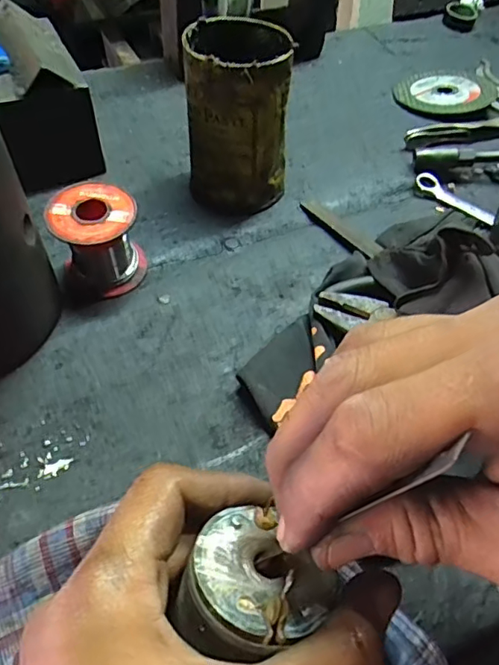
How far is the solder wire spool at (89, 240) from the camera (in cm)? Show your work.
Opposite edges: (95, 181), (95, 299)
Actual size ≈ 7.6 cm
Size in pixels = 299 - 181 = 118 px
Focal length ≈ 530 px
Distance = focal length × actual size / size in pixels = 530 × 7.6 / 118 = 34.1 cm
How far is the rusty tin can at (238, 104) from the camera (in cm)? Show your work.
Opposite edges: (238, 15), (238, 216)
Actual size ≈ 14.7 cm
Size in pixels = 216 - 15 = 201 px
Distance = focal length × actual size / size in pixels = 530 × 14.7 / 201 = 38.8 cm
